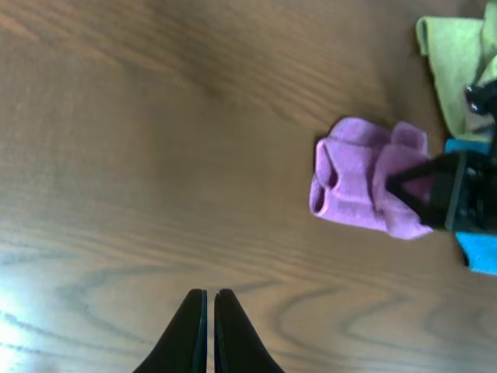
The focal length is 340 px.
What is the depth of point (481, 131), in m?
0.469
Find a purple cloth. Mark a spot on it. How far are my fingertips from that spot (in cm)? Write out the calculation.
Where the fingertips would meet: pixel (204, 306), depth: about 9.5 cm
Purple cloth: pixel (366, 153), depth: about 41.4 cm
Ahead = object depth - fingertip depth = 41.4 - 9.5 = 31.9 cm
Right of the fingertips: about 19.6 cm
Down from the fingertips: about -7.5 cm
Straight-line distance = sqrt(ahead^2 + right^2 + down^2) = sqrt(31.9^2 + 19.6^2 + (-7.5)^2) = 38.2 cm
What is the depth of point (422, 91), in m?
0.467
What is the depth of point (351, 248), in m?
0.406
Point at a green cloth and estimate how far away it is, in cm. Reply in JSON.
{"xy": [473, 48], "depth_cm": 48.6}
